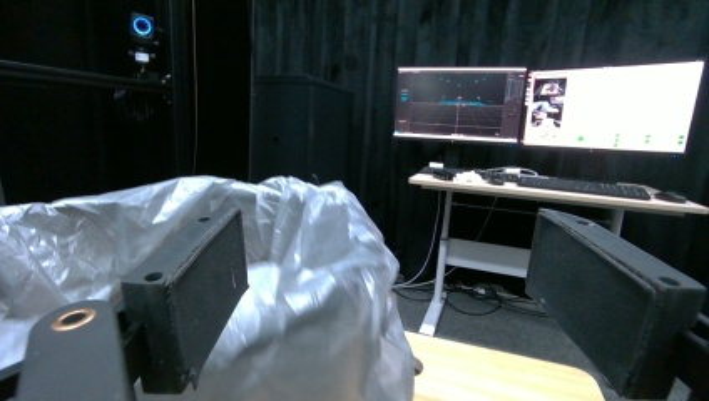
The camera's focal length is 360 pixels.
pixel (52, 81) depth value: 102 centimetres
pixel (116, 161) depth value: 137 centimetres
pixel (413, 306) depth value: 193 centimetres
pixel (606, 268) depth value: 7 centimetres
pixel (99, 219) depth value: 26 centimetres
pixel (338, 348) depth value: 13 centimetres
